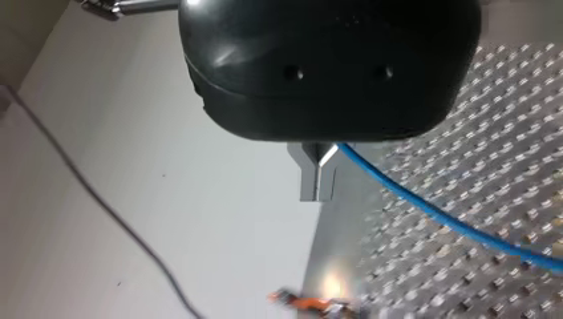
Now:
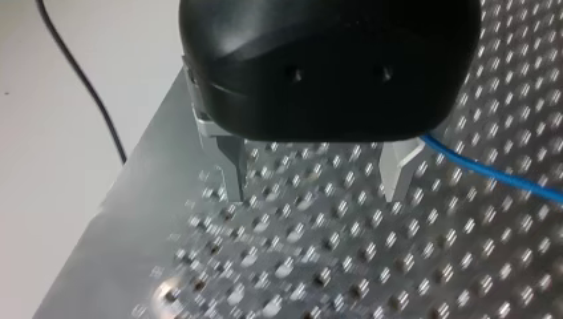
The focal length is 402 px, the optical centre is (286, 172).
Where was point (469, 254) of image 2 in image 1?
out of view
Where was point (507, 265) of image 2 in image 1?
out of view
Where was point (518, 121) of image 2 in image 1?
out of view
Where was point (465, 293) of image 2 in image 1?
out of view
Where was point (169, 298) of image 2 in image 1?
out of view
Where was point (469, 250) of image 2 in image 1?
out of view
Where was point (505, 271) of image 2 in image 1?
out of view
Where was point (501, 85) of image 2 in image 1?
out of view
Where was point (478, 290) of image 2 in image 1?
out of view
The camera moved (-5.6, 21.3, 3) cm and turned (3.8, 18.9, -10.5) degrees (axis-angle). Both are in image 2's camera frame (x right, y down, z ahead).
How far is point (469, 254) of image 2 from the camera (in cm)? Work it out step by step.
In image 1: out of view, so can't triangulate
Depth by eye ≈ 22.1 cm
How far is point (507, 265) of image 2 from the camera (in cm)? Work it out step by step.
In image 1: out of view, so can't triangulate
Depth by eye ≈ 21.8 cm
